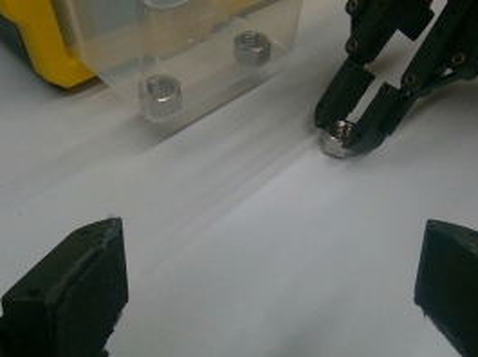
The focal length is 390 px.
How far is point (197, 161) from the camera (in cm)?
23.5
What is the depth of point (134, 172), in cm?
22.8
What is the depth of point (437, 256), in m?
0.077
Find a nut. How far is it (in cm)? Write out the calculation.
Location: (253, 45)
Edge pixels: (252, 31), (252, 65)
Apparent size = 65 - 31 = 34 px
Physical size ≈ 2.1 cm
Distance = focal length * physical size / apparent size = 390 * 2.1 / 34 = 24.1 cm
